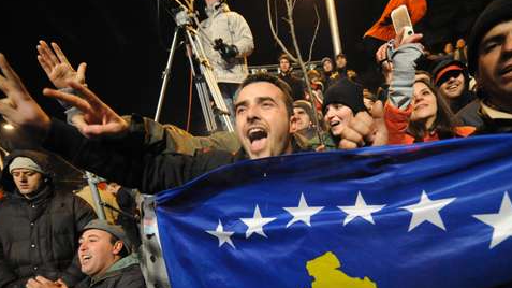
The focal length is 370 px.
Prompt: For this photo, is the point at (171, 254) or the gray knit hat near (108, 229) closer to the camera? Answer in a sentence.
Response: Comparing the point at (171, 254) with the gray knit hat near (108, 229), the nearer to the camera is the point at (171, 254).

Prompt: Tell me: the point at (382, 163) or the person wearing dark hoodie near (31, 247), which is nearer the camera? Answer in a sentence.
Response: Of the two, the point at (382, 163) and the person wearing dark hoodie near (31, 247), the one nearest the camera is the point at (382, 163).

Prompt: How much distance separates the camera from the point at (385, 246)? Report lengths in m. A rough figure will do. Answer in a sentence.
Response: From the lens, the point at (385, 246) is about 1.2 meters away.

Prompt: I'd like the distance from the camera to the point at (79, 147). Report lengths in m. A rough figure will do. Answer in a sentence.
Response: Measured from the camera, the point at (79, 147) is 1.6 meters away.

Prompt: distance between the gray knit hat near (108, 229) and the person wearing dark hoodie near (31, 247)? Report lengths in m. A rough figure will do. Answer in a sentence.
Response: A string stretched from the gray knit hat near (108, 229) to the person wearing dark hoodie near (31, 247) would measure 0.8 meters.

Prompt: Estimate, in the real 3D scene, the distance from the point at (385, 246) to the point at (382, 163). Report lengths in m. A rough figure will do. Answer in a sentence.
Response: The point at (385, 246) and the point at (382, 163) are 0.3 meters apart.

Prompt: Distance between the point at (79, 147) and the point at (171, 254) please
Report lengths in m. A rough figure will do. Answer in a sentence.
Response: Going straight from the point at (79, 147) to the point at (171, 254) covers 0.6 meters.

